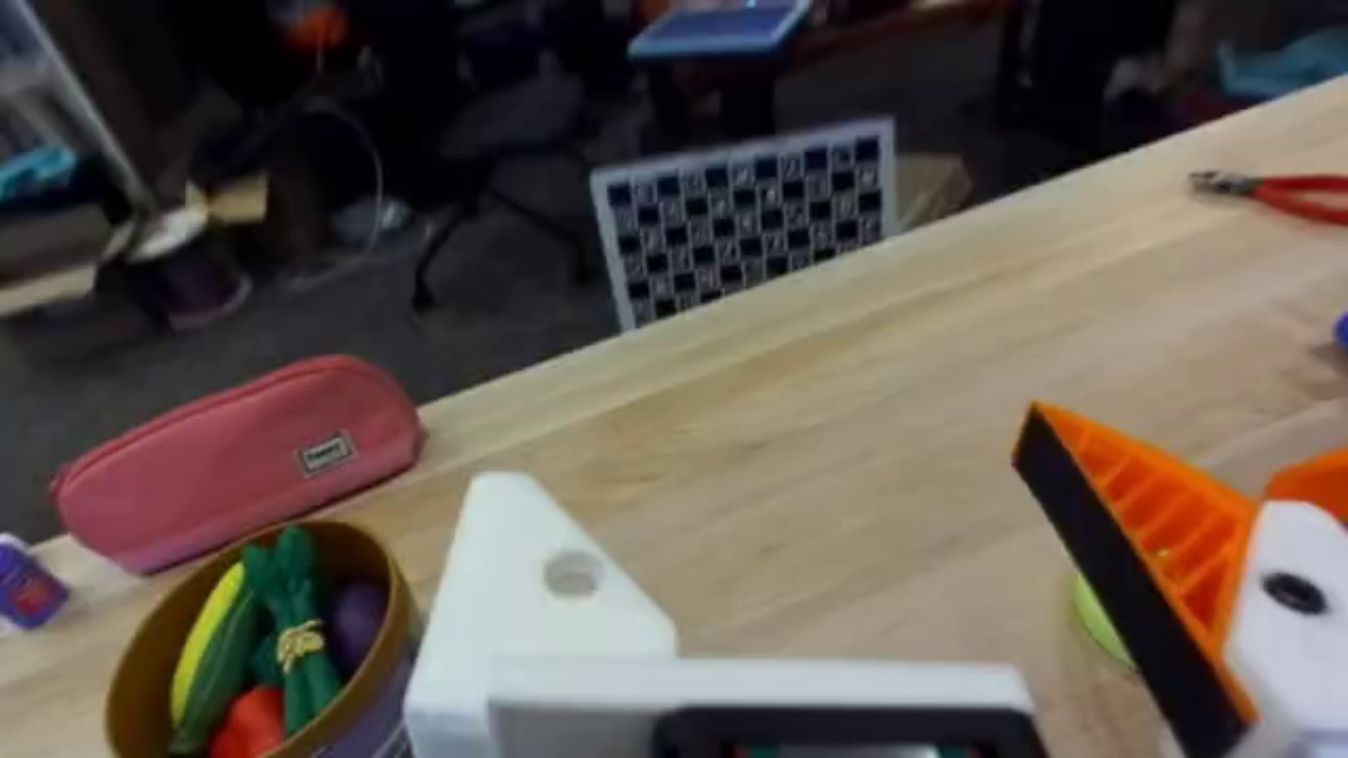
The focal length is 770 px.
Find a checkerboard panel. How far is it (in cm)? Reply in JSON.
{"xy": [742, 209], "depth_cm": 160.4}
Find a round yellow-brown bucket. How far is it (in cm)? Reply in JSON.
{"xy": [148, 685], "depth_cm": 37.6}
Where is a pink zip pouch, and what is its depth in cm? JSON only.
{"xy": [234, 451], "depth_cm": 52.7}
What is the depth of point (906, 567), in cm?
44.1
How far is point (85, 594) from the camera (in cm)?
54.8
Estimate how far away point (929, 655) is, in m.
0.40
